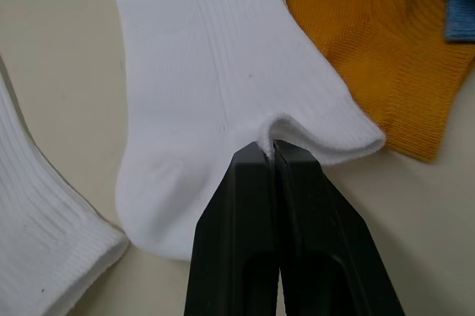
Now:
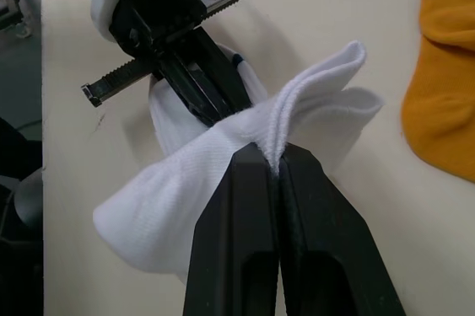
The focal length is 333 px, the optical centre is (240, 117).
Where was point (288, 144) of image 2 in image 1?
on the gripper
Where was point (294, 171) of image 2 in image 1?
on the gripper
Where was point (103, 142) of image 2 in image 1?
out of view
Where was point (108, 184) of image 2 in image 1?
out of view
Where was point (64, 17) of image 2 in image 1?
out of view
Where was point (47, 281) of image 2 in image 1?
out of view
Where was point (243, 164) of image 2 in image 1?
on the gripper
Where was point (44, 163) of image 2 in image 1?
out of view
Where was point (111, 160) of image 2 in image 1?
out of view
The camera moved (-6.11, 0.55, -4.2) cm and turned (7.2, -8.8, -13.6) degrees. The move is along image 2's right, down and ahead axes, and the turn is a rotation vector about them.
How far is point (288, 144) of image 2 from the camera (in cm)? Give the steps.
In image 1: it moves with the camera, so can't triangulate
Depth by eye ≈ 9.0 cm
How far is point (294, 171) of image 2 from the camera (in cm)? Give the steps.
In image 1: it moves with the camera, so can't triangulate
Depth by eye ≈ 7.5 cm
